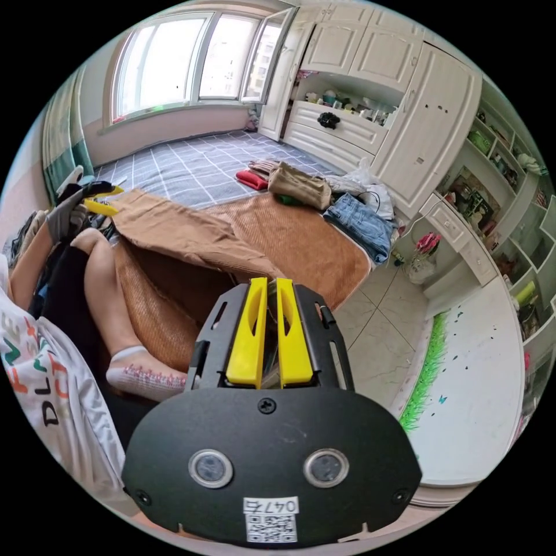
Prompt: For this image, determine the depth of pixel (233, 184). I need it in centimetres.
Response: approximately 95.1 cm

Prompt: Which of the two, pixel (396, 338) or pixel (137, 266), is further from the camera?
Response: pixel (396, 338)

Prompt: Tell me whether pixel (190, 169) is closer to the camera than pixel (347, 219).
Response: no

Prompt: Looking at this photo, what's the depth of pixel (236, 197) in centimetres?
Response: approximately 87.2 cm

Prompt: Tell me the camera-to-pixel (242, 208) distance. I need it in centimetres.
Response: approximately 81.7 cm

